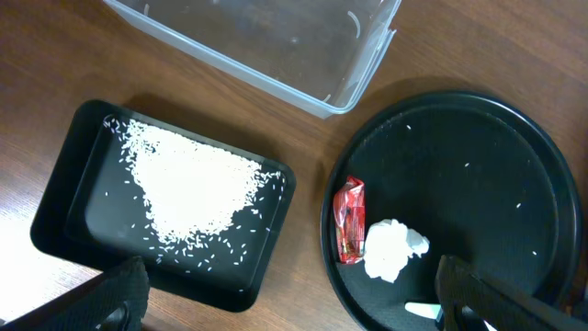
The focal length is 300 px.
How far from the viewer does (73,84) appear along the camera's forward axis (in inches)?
14.92

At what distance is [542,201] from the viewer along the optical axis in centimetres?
42.3

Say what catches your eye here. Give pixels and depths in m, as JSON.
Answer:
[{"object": "flat black tray", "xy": [55, 229], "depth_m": 0.359}]

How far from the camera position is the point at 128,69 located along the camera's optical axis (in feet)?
1.263

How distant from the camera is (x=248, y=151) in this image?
1.196ft

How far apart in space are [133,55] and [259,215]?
0.265 meters

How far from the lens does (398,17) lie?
0.417 meters

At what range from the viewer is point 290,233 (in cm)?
39.6

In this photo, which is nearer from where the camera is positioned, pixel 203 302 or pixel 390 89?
pixel 203 302

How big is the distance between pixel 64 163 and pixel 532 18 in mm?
660

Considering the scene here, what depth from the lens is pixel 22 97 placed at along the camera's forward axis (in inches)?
14.71

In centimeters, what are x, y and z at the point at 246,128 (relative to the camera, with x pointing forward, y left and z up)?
(39.5, 6.4, 5.0)

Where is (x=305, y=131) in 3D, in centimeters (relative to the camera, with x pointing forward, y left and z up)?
(40.1, -1.4, 4.7)

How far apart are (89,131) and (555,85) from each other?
64.3 centimetres

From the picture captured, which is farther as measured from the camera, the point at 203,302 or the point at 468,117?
the point at 468,117

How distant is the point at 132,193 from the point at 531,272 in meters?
0.556

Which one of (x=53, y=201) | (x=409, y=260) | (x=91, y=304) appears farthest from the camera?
(x=409, y=260)

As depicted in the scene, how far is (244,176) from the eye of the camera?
0.388 meters
